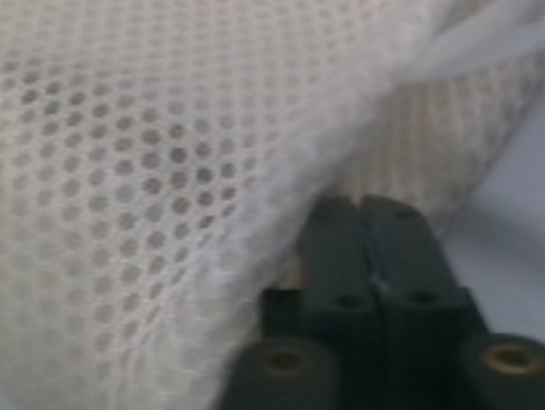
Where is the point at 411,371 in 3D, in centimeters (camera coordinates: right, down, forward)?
(1.5, 1.9, 7.4)

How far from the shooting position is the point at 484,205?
0.113 meters

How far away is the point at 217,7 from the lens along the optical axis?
15.1 cm

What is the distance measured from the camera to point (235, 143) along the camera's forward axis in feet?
0.384

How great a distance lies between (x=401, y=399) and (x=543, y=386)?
0.017 m

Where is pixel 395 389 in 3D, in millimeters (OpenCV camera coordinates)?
(14, 21, 75)

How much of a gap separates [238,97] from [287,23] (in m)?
0.024

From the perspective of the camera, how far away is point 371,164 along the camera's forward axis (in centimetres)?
11.2

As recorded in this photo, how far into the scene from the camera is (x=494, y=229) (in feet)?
0.386

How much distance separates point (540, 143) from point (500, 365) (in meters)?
0.067

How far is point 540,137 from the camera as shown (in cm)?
12.2

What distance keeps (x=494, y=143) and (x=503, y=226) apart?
18mm

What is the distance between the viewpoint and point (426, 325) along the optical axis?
73 millimetres

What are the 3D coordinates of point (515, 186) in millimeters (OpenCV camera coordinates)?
(44, -3, 120)

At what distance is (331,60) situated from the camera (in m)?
0.127

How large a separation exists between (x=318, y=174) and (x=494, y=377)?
0.152 ft

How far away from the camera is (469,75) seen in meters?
0.116
